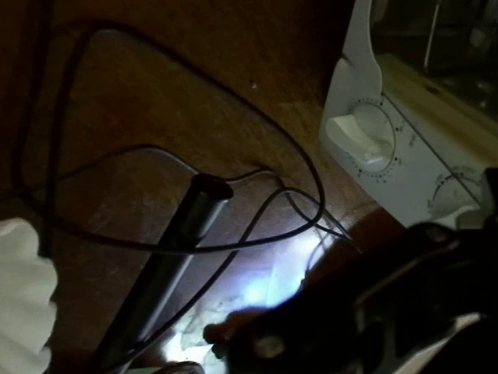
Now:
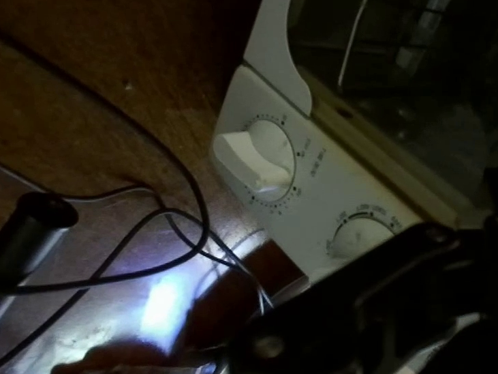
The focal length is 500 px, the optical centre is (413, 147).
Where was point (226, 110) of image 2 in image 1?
[331, 98]
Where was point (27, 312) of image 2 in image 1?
[187, 278]
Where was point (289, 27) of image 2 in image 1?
[374, 21]
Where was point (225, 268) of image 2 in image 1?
[332, 241]
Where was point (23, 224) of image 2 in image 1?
[197, 198]
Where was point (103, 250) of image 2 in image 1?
[240, 225]
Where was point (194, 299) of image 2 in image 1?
[307, 271]
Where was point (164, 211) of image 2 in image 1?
[284, 190]
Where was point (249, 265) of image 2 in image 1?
[352, 235]
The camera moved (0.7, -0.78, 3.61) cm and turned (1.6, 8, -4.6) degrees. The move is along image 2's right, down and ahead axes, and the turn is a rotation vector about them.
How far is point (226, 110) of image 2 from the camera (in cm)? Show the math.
Match in image 1: (331, 98)
Lens distortion: small
With the camera's turn undone = (331, 98) rotated by (-1.6, -8, 4.6) degrees = (261, 101)
Shift in x = 261 - 226 = 35 px
Pixels from centre = 261 - 413 = -152 px
Depth = (focal length · move right - pixels from centre · move ahead) / shift = (500 · 0.7 - (-152) · 3.61) / 35 = (350 - (-548.72)) / 35 = 898.72 / 35 = 25.7 cm
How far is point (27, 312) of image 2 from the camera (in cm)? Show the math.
Match in image 1: (187, 278)
Lens distortion: small
With the camera's turn undone = (187, 278) rotated by (-1.6, -8, 4.6) degrees = (83, 281)
Shift in x = 83 - 27 = 56 px
Pixels from centre = 83 - 413 = -330 px
Depth = (focal length · move right - pixels from centre · move ahead) / shift = (500 · 0.7 - (-330) · 3.61) / 56 = (350 - (-1191.3)) / 56 = 1541.3 / 56 = 27.5 cm
